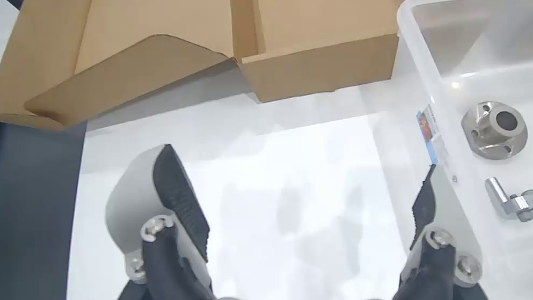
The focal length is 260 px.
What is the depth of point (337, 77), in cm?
24.7
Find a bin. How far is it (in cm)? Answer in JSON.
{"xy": [416, 30], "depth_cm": 16.8}
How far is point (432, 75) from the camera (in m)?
0.160
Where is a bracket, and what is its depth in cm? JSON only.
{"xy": [521, 204], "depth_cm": 19.5}
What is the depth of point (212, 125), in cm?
26.9
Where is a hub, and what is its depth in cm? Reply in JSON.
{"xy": [495, 130], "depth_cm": 21.7}
